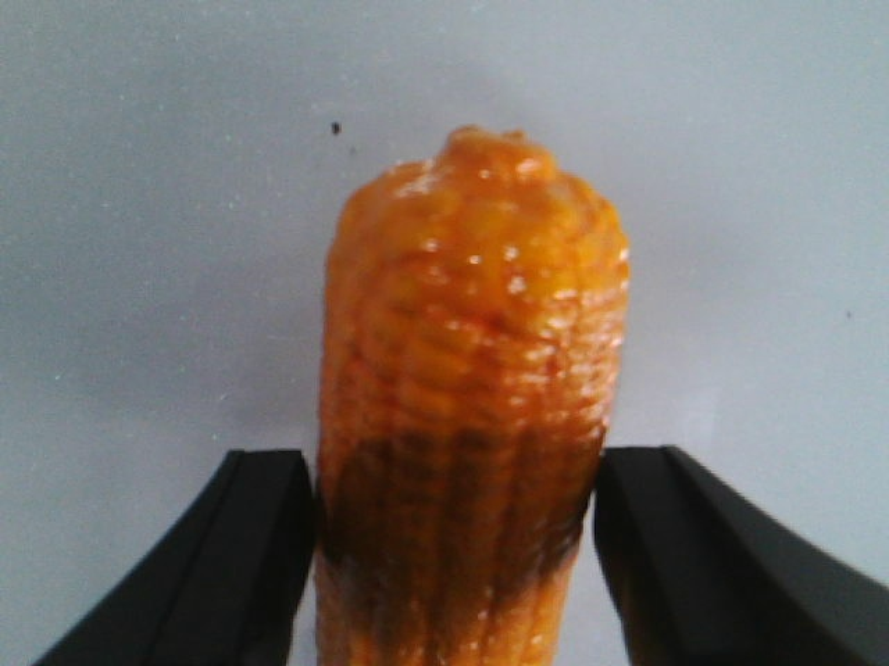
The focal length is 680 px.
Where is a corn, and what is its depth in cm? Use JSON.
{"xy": [479, 269], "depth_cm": 8.6}
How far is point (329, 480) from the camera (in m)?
0.102
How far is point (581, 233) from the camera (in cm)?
9.3
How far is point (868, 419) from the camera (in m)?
0.145
